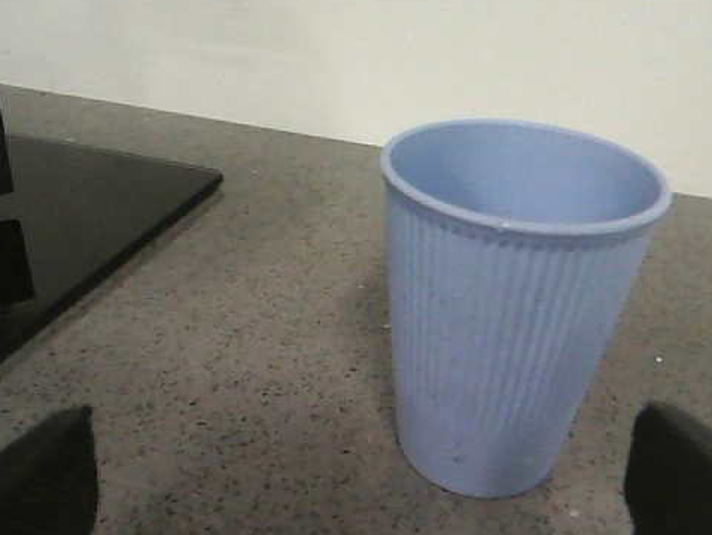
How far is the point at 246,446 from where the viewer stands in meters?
0.257

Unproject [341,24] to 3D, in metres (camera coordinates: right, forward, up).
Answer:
(-0.009, 0.482, 0.160)

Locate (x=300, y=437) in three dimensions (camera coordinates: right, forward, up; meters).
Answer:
(-0.020, 0.262, -0.060)

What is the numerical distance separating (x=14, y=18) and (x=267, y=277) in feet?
1.087

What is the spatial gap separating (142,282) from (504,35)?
27.0cm

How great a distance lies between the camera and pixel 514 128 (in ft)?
0.806

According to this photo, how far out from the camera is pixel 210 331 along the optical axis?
315 mm

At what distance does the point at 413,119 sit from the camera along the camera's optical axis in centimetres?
50.1

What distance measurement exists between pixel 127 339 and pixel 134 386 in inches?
1.28

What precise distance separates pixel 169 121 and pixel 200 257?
200 mm

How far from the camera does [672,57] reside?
0.438m

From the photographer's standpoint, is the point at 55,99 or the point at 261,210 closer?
the point at 261,210

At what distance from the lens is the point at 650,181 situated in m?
0.210

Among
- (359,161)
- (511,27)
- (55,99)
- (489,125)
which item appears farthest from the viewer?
(55,99)

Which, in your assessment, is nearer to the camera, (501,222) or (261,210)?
(501,222)

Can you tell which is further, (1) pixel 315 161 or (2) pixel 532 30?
(1) pixel 315 161

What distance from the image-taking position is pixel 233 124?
538 mm

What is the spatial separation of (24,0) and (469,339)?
1.553 ft

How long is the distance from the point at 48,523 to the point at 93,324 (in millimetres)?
242

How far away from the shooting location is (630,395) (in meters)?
0.295

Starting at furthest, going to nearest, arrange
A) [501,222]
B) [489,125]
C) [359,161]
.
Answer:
[359,161] > [489,125] > [501,222]

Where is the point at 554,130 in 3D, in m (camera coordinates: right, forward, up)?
(0.065, 0.240, 0.045)

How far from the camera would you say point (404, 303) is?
0.217m
